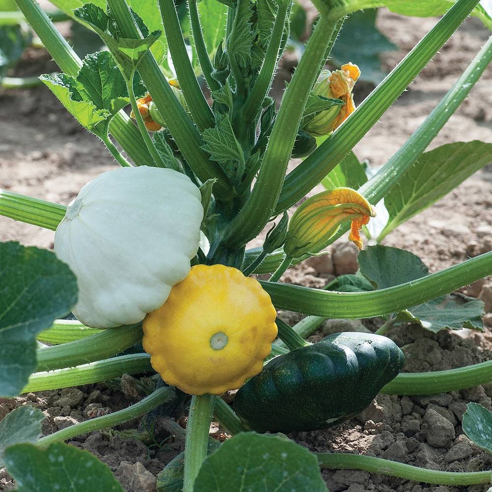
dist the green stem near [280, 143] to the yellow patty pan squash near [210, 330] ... 133 millimetres.
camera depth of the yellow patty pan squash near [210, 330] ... 719 millimetres.
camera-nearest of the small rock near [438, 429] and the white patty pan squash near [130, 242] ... The white patty pan squash.
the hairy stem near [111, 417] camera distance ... 763 millimetres.
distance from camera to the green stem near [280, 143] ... 717 millimetres.
